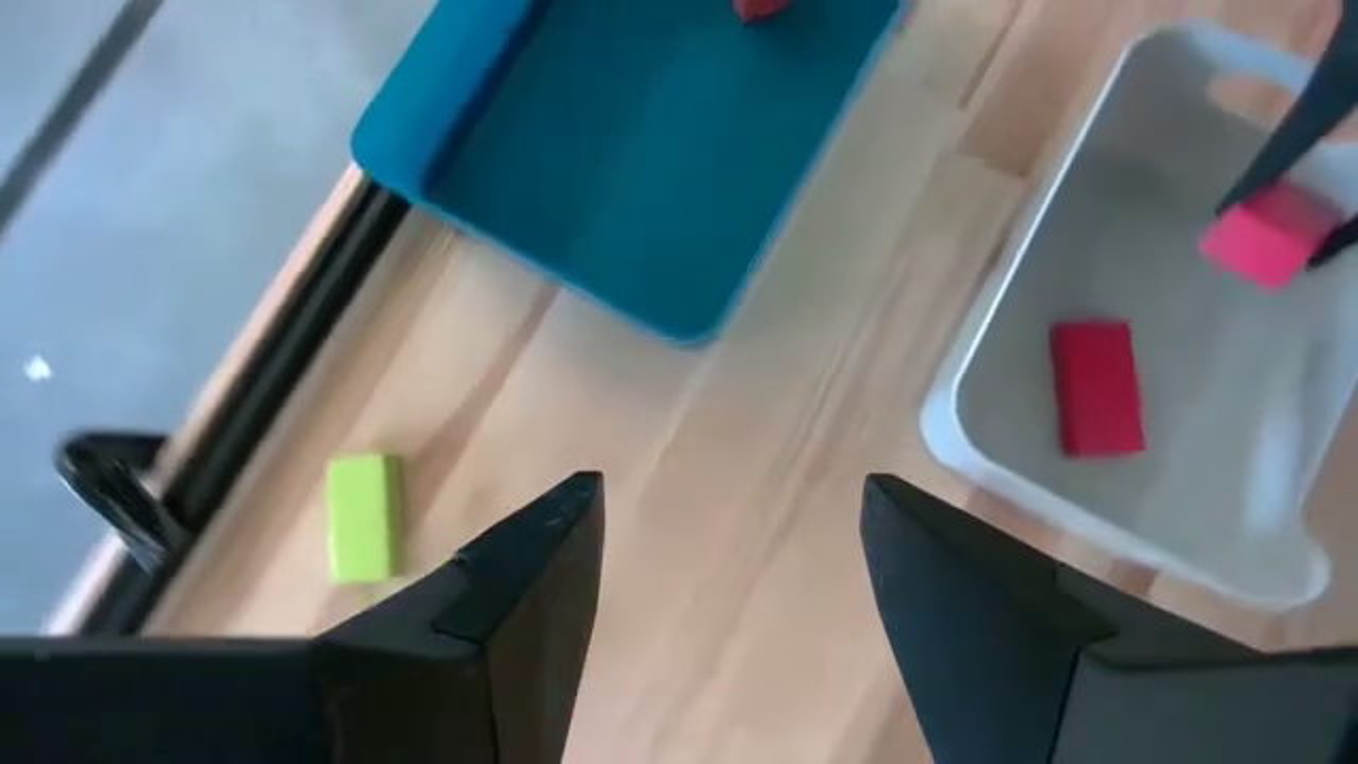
To be in the horizontal centre of the wrist-camera image, the yellow-green block at (x=366, y=476) would need to be nudged to the right.
The displacement taking the teal bin at (x=605, y=128) to the yellow-green block at (x=366, y=476), expressed in the camera's left/right, up/down and forward/back, is 111 millimetres to the left, 179 millimetres down and 33 millimetres back.
The teal bin at (x=605, y=128), when compared with the red block at (x=1091, y=342) in the photo, sits on the left.
The vertical direction in the picture that takes the teal bin at (x=605, y=128) to the red block at (x=1091, y=342) is down.
